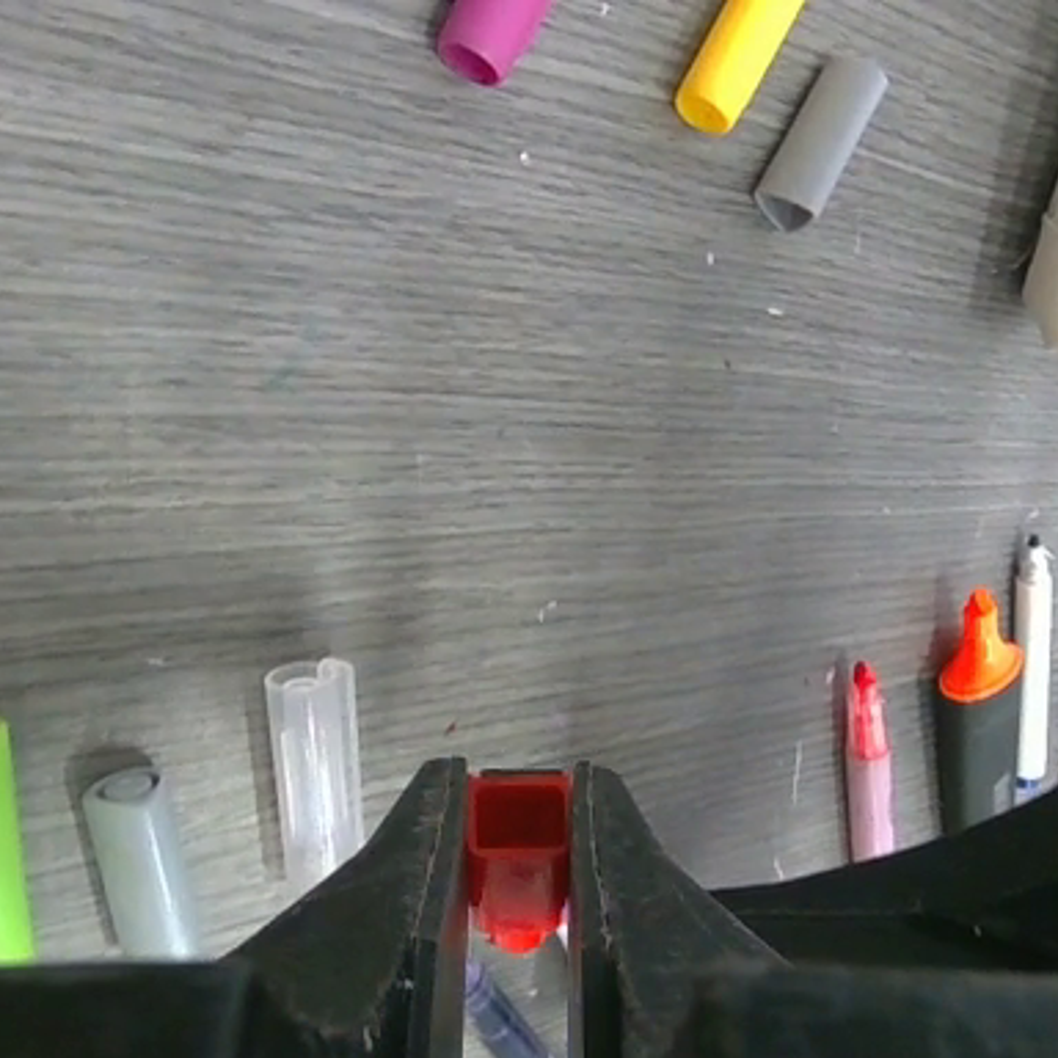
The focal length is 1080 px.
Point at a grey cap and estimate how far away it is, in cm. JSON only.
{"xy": [794, 185], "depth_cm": 19.5}
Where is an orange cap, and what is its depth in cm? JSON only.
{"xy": [984, 662], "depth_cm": 27.9}
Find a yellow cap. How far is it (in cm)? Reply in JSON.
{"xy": [709, 75], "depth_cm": 17.8}
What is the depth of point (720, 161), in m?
0.194
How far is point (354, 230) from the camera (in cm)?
15.7
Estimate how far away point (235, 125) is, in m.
0.143
